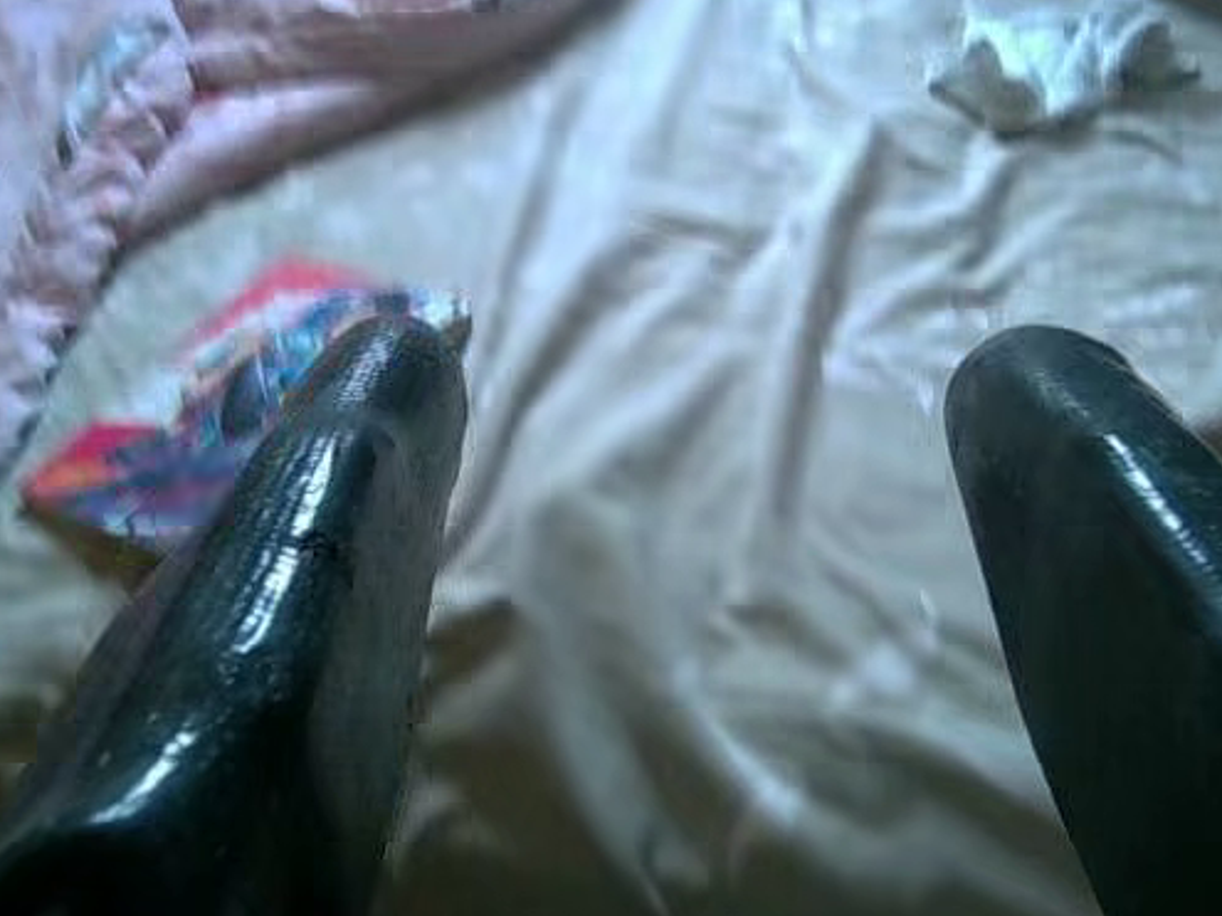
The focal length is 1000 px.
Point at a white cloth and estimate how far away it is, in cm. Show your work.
Location: (1033, 70)
Edge pixels: (929, 80), (1175, 45)
Size in the image = √((1175 - 929)² + (80 - 45)²) = 248 px
Real size ≈ 17.8 cm
Distance = focal length · real size / size in the image = 1000 · 17.8 / 248 = 71.8 cm
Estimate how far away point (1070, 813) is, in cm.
7.6
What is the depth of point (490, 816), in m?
0.402
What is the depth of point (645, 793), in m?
0.393
